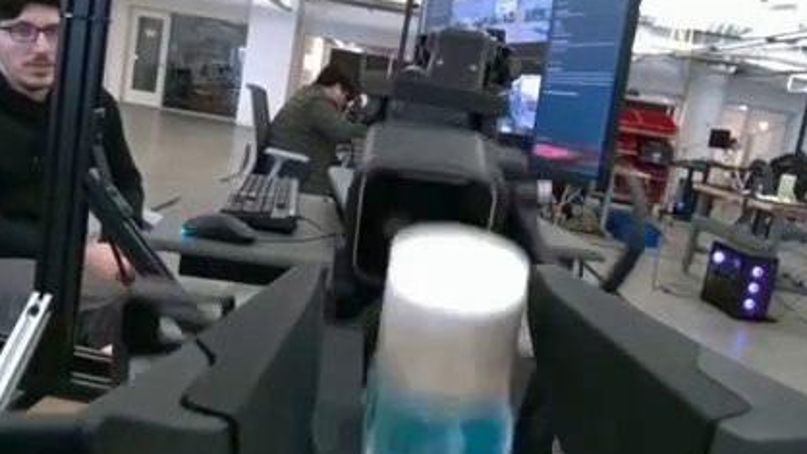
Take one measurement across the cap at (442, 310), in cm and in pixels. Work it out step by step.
True size ≈ 2.1 cm
Opposite edges: (384, 302), (520, 321)
Size in the image = √((520 - 384)² + (321 - 302)²) = 137 px
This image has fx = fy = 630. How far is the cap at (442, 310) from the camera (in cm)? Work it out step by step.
Depth = focal length · true size / size in the image = 630 · 2.1 / 137 = 9.7 cm
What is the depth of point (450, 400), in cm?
9.8
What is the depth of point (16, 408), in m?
0.613
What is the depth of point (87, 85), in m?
0.591
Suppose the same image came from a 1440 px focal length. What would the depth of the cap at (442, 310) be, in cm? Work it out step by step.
Depth = focal length · true size / size in the image = 1440 · 2.1 / 137 = 22.1 cm
